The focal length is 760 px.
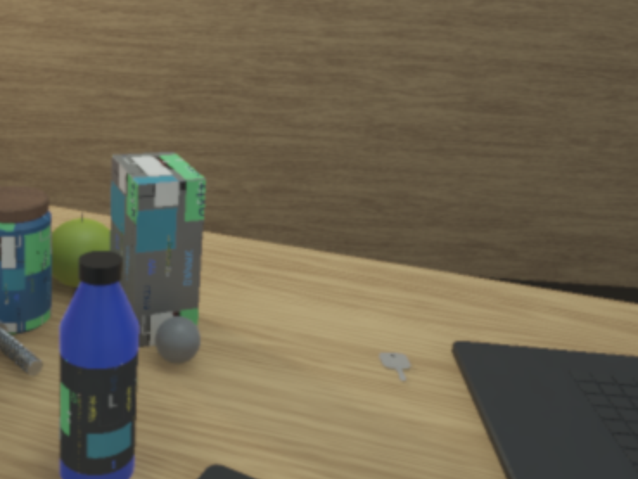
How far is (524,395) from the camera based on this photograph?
2.369ft

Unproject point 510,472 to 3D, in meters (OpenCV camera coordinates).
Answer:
(0.139, 0.171, 0.620)

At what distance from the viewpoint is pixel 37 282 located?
0.714 metres

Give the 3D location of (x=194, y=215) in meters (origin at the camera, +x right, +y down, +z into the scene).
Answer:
(-0.117, -0.022, 0.707)

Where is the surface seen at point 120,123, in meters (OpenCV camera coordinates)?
(-0.754, -0.436, 2.795)

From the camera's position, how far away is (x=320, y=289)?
899 millimetres

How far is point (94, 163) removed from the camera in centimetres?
284.4

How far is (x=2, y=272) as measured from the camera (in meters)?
0.691

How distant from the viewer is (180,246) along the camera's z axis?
71.2 cm

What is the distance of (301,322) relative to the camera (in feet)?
2.690

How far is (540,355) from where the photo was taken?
2.601 feet

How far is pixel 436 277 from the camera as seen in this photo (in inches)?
38.12
